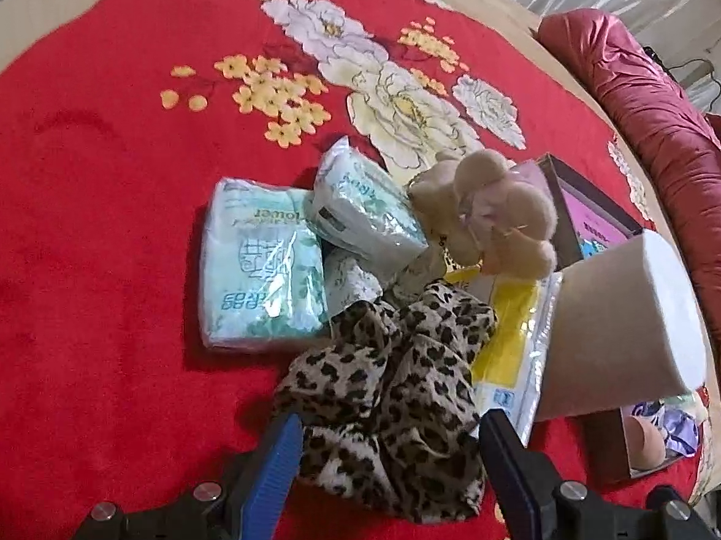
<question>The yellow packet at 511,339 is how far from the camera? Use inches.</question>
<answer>Around 6.2 in.</answer>
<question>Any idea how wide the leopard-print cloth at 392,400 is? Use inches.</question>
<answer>About 2.9 in, judging by the image.</answer>
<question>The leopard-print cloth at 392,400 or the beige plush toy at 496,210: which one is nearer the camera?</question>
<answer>The leopard-print cloth, by the look of it.</answer>
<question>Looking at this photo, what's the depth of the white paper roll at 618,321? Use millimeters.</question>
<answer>Approximately 146 mm.</answer>
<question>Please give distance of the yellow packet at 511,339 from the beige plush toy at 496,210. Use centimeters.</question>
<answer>~6.0 cm</answer>
